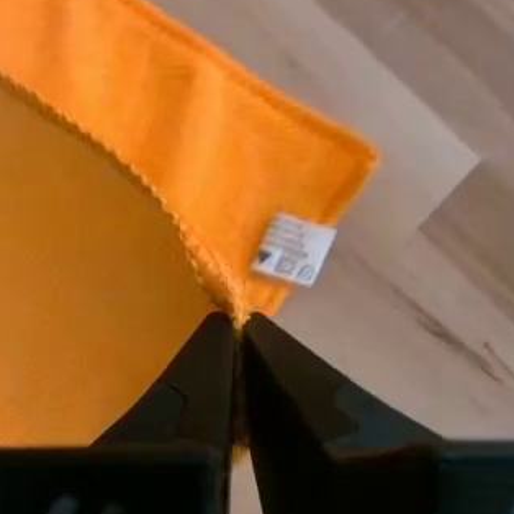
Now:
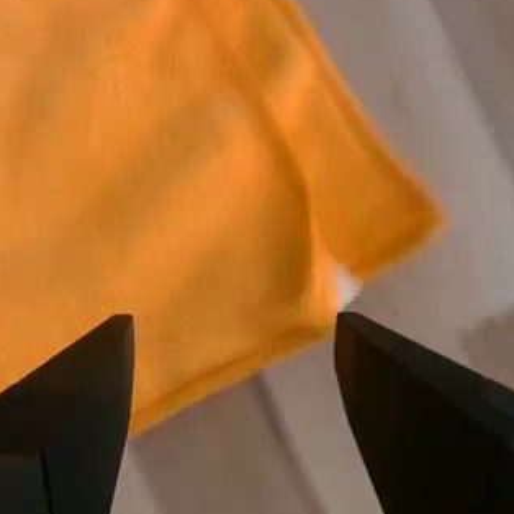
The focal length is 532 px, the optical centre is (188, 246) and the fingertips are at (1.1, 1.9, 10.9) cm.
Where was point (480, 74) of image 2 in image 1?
[352, 14]
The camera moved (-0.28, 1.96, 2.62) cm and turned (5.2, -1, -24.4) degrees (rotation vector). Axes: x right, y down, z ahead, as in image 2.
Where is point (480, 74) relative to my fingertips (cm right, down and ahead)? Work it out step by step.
Match in image 1: (352, 14)
Lens distortion: small
Without the rotation = (352, 14) rotated by (-5.2, 1, 24.4) degrees = (427, 154)
Disparity in y = 154 - 74 = 80 px
Pixels from centre = 154 - 246 = -92 px
Depth = (focal length * move down - pixels from centre * move ahead) / disparity = (532 * 1.96 - (-92) * 2.62) / 80 = (1042.72 - (-241.04)) / 80 = 1283.76 / 80 = 16.0 cm
Right of the camera = (x - centre x) * depth / focal length = (480 - 188) * 16.0 / 532 = 8.8 cm
Down from the camera = (y - centre y) * depth / focal length = (74 - 246) * 16.0 / 532 = -5.2 cm
From the fingertips = (right, down, depth) - fingertips = (8.8, -5.2, 16.0) - (1.1, 1.9, 10.9) = (7.7, -7.1, 5.1) cm
Is that point where the fingertips would close? no
